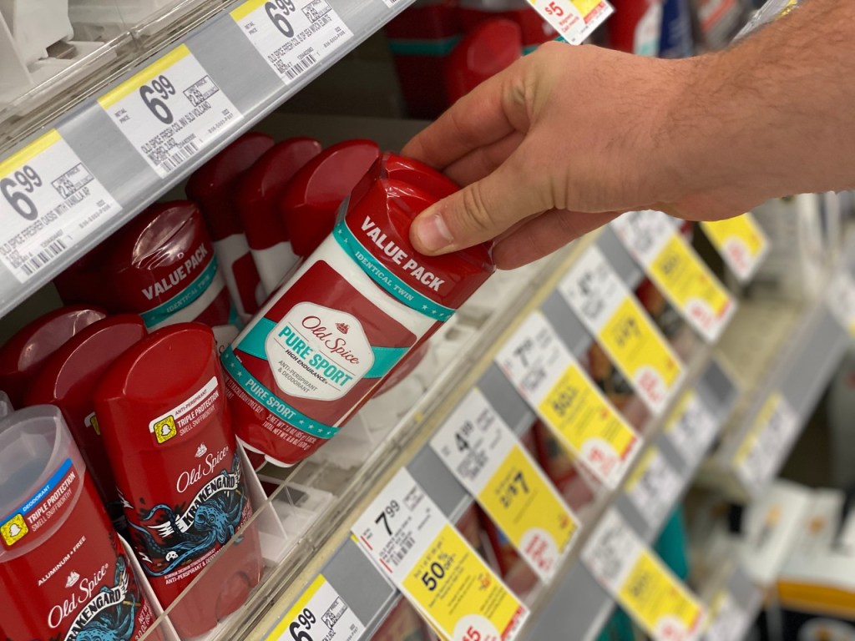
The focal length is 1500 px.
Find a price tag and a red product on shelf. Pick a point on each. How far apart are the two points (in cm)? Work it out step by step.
Price tag: at (506, 483), depth ≈ 76.4 cm
Red product on shelf: at (348, 315), depth ≈ 61.9 cm
Gap across the image ≈ 11.2 cm
Depth gap = 76.4 - 61.9 = 14.5 cm
Distance = sqrt(gap across the image^2 + depth gap^2) = sqrt(11.2^2 + 14.5^2) = 18.3 cm
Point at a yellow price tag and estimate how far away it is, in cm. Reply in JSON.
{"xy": [738, 244], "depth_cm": 100.7}
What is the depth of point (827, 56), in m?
0.58
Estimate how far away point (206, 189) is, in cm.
68.1
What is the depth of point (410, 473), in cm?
70.5
